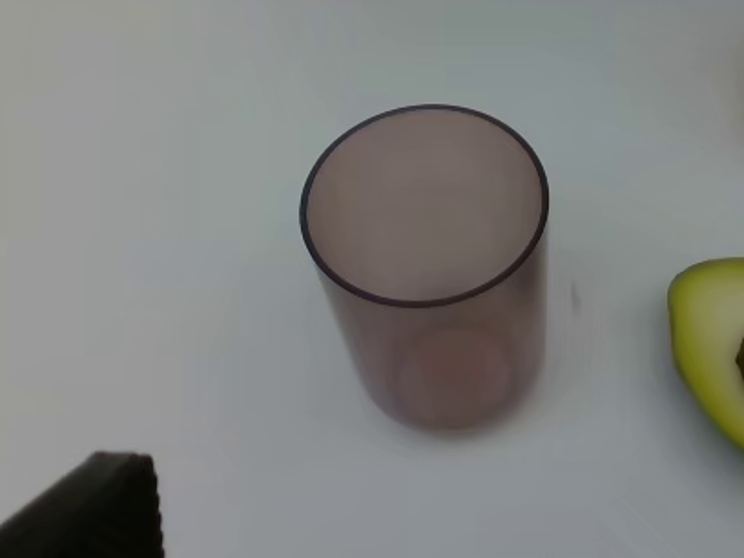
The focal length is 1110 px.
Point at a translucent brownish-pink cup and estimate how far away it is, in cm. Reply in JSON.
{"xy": [423, 205], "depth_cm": 37.3}
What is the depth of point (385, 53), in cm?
48.8
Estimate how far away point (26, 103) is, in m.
0.482
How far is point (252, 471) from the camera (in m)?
0.380
